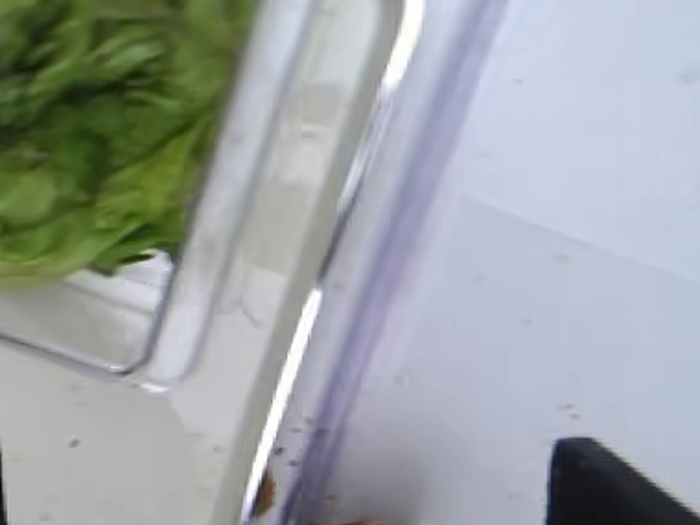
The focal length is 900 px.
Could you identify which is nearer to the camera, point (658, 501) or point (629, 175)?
point (658, 501)

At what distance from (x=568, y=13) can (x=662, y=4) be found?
26 millimetres

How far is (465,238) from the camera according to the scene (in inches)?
11.07

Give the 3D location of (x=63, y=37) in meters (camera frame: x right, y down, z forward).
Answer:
(-0.079, -0.062, 0.245)

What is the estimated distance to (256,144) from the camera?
0.904 ft

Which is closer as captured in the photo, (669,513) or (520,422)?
(669,513)

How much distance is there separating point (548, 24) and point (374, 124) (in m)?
0.057

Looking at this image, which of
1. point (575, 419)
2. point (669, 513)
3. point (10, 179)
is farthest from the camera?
point (575, 419)

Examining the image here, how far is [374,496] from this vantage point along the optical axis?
29.7cm

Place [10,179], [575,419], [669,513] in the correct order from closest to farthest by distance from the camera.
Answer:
[669,513] < [10,179] < [575,419]

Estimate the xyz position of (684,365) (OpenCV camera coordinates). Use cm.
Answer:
(10.1, 3.1, 28.6)

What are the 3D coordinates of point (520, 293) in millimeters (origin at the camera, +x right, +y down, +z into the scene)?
(52, 10, 284)

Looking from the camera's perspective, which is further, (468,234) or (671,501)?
(468,234)

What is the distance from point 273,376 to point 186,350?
29 millimetres

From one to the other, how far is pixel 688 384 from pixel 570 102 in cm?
9.4

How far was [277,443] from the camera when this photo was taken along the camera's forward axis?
0.294 metres

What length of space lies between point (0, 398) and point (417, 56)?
17.5 cm

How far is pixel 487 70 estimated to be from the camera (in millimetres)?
272

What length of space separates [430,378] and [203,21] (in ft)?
0.428

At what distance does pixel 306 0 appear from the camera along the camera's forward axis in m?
0.265

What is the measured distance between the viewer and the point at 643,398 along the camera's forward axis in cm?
28.8

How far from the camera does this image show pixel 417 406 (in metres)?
0.291

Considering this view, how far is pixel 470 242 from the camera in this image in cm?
28.1
